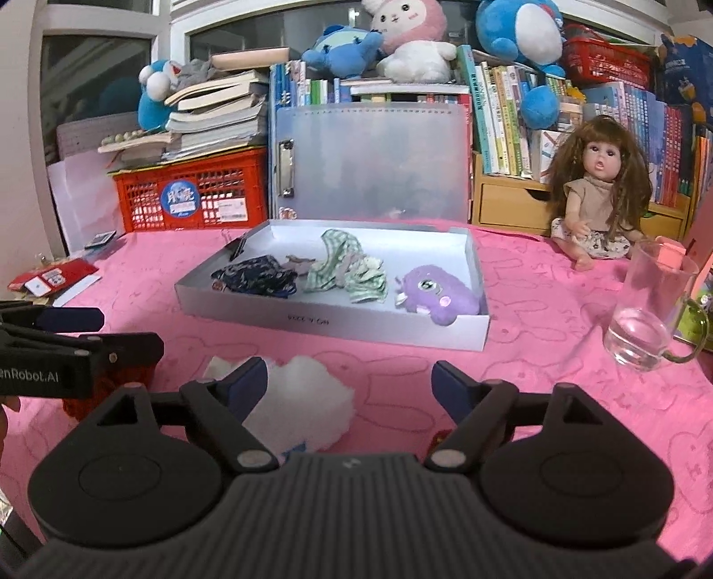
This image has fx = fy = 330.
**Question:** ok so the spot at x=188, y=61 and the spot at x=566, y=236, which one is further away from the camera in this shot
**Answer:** spot at x=188, y=61

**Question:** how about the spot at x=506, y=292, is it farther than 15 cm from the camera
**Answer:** Yes

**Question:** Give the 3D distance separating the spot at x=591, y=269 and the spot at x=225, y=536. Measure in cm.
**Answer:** 49.9

